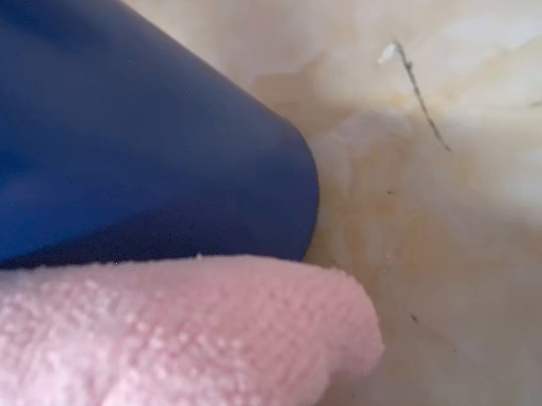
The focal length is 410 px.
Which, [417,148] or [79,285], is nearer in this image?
[79,285]

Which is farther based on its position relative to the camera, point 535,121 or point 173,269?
point 535,121

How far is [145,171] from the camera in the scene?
0.076 meters

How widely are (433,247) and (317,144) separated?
4.5 cm

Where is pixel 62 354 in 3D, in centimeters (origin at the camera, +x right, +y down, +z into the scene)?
(-2.9, 1.9, 5.4)

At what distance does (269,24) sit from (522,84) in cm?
8.4

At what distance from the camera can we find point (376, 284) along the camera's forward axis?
4.85 inches

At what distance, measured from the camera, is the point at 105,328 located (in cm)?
5.6

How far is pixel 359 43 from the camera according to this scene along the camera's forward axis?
0.132 m

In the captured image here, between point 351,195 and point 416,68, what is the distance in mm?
39

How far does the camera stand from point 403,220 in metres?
0.121

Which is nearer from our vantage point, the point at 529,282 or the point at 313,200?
the point at 529,282

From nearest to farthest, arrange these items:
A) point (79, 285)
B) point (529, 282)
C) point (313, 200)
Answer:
point (79, 285) < point (529, 282) < point (313, 200)

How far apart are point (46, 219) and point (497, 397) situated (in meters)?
0.108

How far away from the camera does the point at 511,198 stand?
0.109 m

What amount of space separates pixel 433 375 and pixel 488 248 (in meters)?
0.034

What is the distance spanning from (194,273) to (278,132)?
0.063 m

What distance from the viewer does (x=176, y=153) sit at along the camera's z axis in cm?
8.2

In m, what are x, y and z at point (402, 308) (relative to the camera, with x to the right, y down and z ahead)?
(0.035, 0.026, 0.119)

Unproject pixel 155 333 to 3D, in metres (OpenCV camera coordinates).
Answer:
(-0.016, 0.017, 0.056)

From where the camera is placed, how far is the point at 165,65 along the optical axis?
81 mm

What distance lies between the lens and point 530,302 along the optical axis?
0.347 ft

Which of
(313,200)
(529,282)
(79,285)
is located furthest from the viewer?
(313,200)
